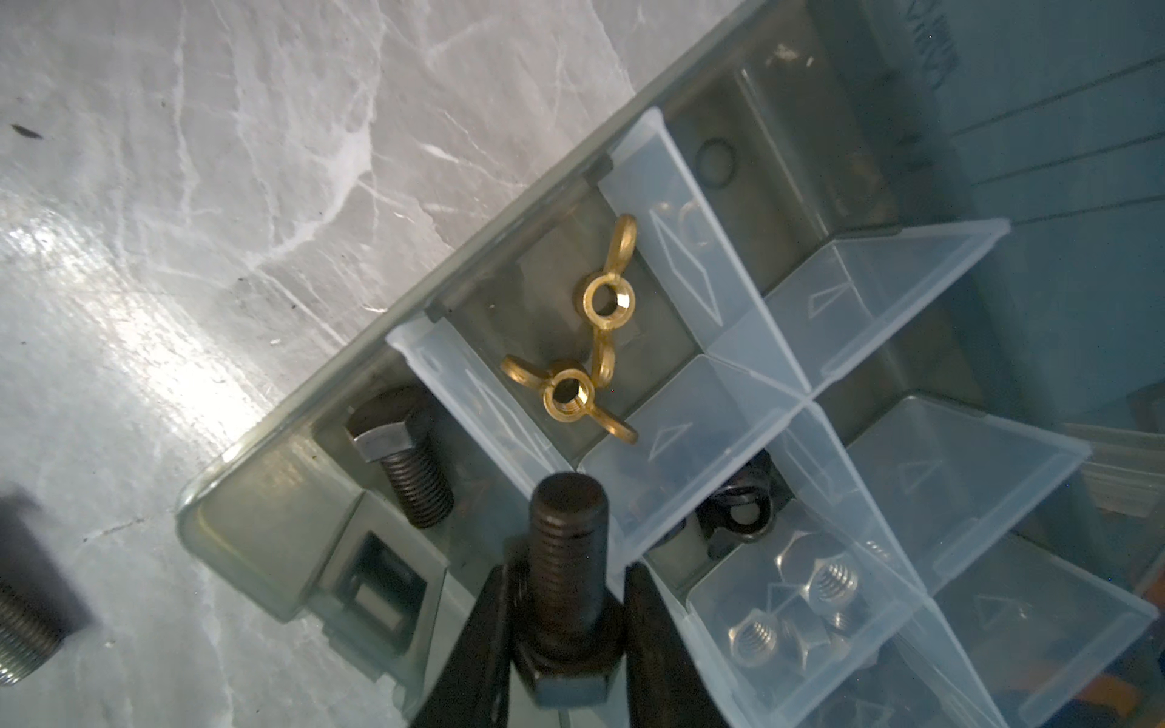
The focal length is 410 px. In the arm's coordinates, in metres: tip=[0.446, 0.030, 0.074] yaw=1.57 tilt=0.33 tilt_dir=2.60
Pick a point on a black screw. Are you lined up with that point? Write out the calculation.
Black screw: pixel (568, 504)
Going straight down, the gripper lands at: (565, 587)
Gap right in the image ≈ -0.002 m
Gap up in the image ≈ 0.029 m
Image right, in the arm's axes = (cos(yaw), sin(yaw)) = (cos(1.57), sin(1.57)) = (0.001, 1.000)
Image up, in the arm's axes = (-sin(yaw), cos(yaw)) = (-1.000, 0.001)
Move = gap right × image right + gap up × image up = -0.002 × (0.001, 1.000) + 0.029 × (-1.000, 0.001) = (-0.029, -0.002) m
Target = tip + move = (0.446, 0.030) + (-0.029, -0.002) = (0.417, 0.028) m
Distance to move = √((-0.029)² + (-0.002)²) = 0.029 m
Lined up (within 0.02 m)? 0.029 ≥ 0.02, so no
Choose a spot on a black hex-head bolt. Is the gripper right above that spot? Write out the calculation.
Black hex-head bolt: pixel (390, 426)
Going straight down, the gripper lands at: (565, 587)
Gap right in the image ≈ -0.043 m
Gap up in the image ≈ 0.029 m
Image right, in the arm's axes = (cos(yaw), sin(yaw)) = (cos(1.57), sin(1.57)) = (0.001, 1.000)
Image up, in the arm's axes = (-sin(yaw), cos(yaw)) = (-1.000, 0.001)
Move = gap right × image right + gap up × image up = -0.043 × (0.001, 1.000) + 0.029 × (-1.000, 0.001) = (-0.029, -0.043) m
Target = tip + move = (0.446, 0.030) + (-0.029, -0.043) = (0.417, -0.013) m
Distance to move = √((-0.029)² + (-0.043)²) = 0.052 m
Lined up (within 0.02 m)? 0.052 ≥ 0.02, so no
